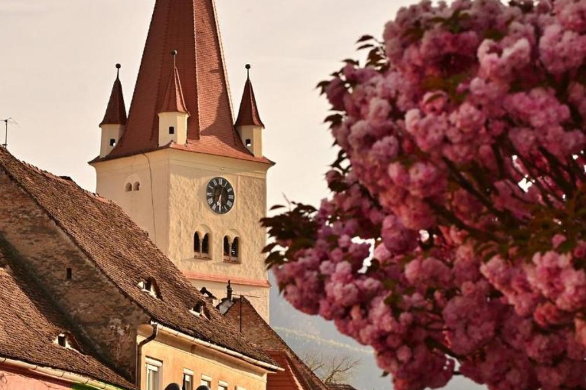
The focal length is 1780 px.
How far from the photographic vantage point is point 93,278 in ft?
158

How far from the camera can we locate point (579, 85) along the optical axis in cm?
893

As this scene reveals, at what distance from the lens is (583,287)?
8203 mm

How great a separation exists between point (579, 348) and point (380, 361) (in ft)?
3.52

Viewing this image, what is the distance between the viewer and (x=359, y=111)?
9.61 m

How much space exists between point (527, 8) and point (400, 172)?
3.89ft

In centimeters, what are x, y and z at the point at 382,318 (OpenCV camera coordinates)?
(47, 65, 936)

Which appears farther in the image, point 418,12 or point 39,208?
point 39,208

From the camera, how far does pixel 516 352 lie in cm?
950

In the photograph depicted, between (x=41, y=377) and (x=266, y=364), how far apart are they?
17.9 m

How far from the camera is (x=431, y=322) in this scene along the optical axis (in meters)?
9.52

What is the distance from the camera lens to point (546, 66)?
29.0 ft

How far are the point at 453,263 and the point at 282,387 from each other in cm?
5907

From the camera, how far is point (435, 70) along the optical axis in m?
9.02

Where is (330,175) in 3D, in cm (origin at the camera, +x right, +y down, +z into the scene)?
(21, -11, 1030)

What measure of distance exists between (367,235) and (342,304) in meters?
0.73

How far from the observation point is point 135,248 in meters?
56.7

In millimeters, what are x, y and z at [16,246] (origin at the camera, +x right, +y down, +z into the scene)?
(-7664, 1417, 49276)

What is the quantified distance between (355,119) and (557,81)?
1170 mm

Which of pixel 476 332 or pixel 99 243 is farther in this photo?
pixel 99 243

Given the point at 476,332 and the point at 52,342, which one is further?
the point at 52,342
